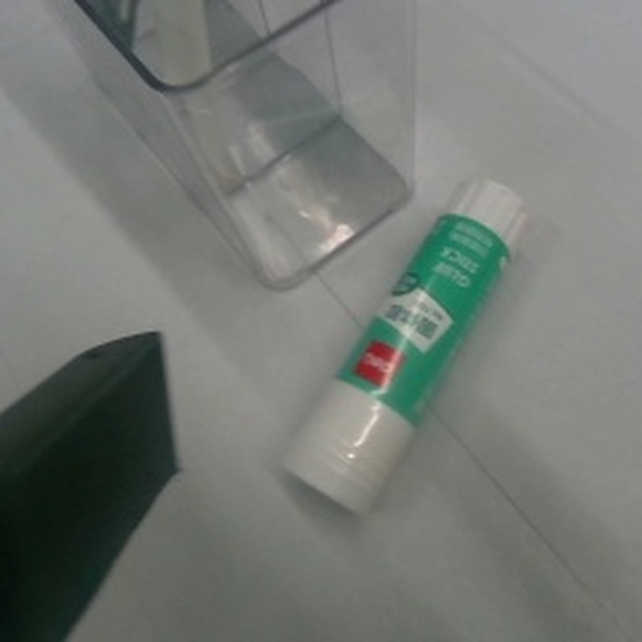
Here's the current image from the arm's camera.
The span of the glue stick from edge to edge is 2.2 cm.
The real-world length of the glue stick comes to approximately 9.6 cm.
